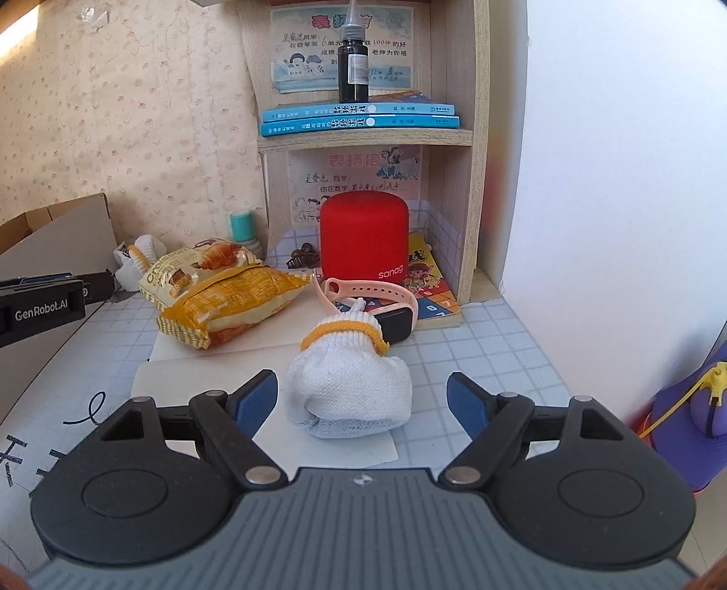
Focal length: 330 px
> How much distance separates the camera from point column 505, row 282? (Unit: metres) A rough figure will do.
About 0.31 metres.
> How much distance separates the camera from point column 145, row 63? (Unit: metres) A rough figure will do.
About 0.25 metres.
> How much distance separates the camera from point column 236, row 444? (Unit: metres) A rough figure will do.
About 0.07 metres.
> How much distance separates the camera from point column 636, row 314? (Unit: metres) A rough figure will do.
About 0.16 metres.
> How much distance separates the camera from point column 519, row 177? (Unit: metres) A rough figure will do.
About 0.26 metres.
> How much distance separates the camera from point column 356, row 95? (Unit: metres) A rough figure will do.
About 0.22 metres.
